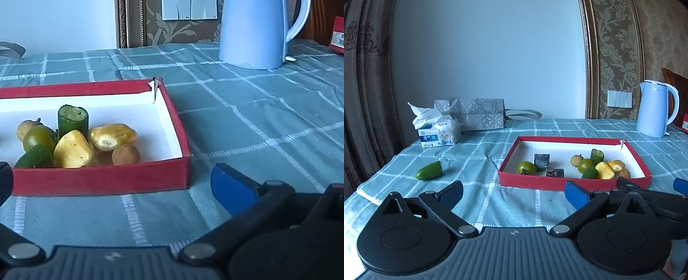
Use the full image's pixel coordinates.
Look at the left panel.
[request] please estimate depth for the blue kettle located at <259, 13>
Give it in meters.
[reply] Close to 0.551m.
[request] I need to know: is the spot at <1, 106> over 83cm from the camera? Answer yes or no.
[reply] no
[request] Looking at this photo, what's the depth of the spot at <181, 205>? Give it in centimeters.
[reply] The depth is 24.9cm.
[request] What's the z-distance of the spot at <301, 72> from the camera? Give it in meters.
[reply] 0.588m from the camera.
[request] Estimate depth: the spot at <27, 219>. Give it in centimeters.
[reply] It's roughly 21.6cm from the lens.
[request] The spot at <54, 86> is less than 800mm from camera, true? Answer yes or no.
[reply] yes
